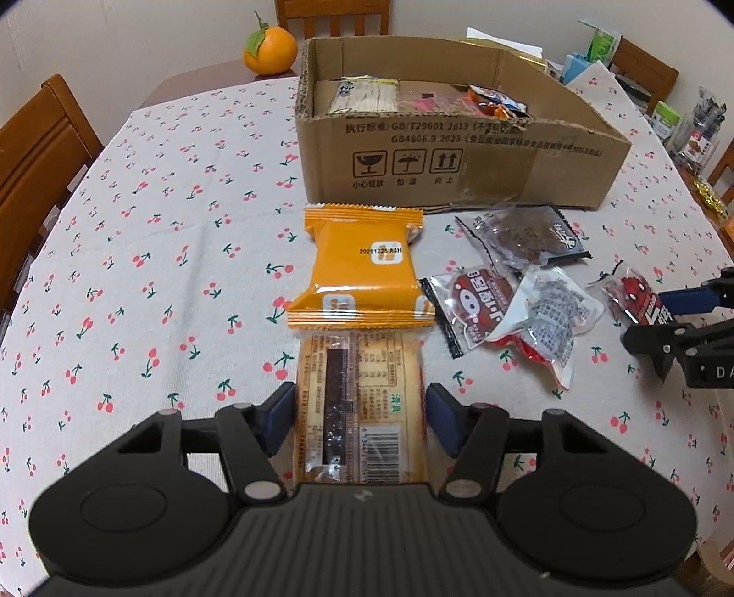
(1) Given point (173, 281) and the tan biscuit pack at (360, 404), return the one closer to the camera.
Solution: tan biscuit pack at (360, 404)
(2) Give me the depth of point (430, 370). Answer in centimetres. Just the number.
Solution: 17.0
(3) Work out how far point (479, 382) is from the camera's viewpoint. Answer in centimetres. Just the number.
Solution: 16.7
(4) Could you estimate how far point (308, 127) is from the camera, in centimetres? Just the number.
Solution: 16.2
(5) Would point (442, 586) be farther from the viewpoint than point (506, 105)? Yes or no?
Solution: no
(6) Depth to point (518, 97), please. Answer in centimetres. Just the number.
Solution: 32.3
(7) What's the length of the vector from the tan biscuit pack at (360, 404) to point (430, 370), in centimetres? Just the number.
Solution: 4.6
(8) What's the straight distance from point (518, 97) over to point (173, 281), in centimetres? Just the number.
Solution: 41.1
